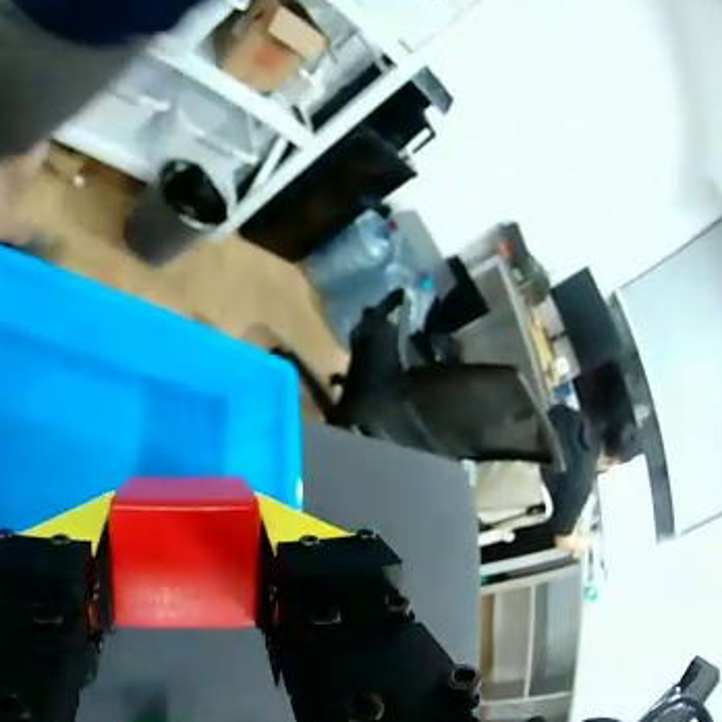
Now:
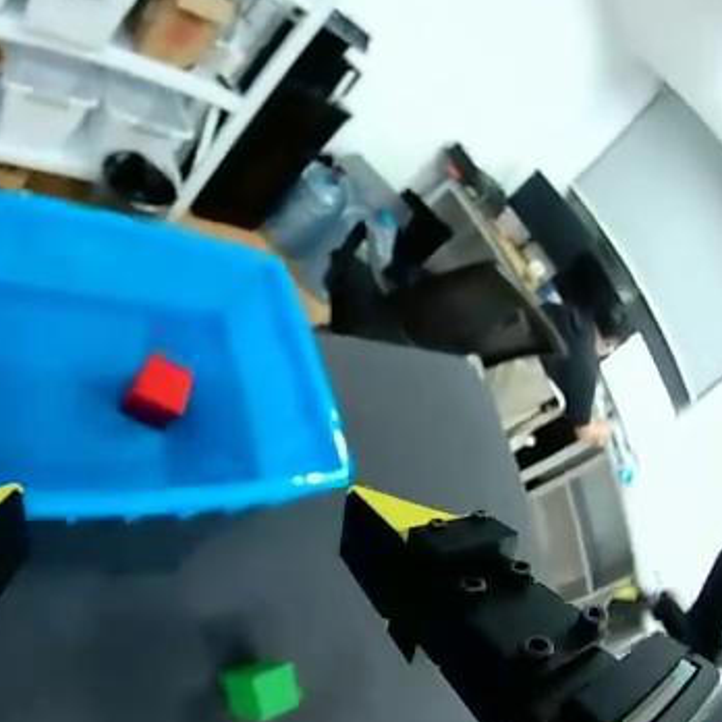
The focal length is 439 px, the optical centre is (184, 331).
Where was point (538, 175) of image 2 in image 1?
[586, 272]
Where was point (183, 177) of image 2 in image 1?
[238, 198]
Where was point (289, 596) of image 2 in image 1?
[214, 673]
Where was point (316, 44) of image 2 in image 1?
[398, 97]
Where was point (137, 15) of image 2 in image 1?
[227, 30]
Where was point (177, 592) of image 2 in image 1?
[113, 652]
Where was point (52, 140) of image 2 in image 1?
[116, 132]
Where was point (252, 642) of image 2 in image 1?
[165, 708]
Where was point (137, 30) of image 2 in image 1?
[224, 45]
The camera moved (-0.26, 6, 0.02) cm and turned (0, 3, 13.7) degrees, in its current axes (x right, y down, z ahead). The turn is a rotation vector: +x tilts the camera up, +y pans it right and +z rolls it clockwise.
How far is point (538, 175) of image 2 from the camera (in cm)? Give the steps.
In image 1: (586, 272)
Lens distortion: too large to triangulate
Estimated depth ≈ 199.2 cm
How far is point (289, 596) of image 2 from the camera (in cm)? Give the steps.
In image 1: (214, 673)
Lens distortion: too large to triangulate
Estimated depth ≈ 24.6 cm
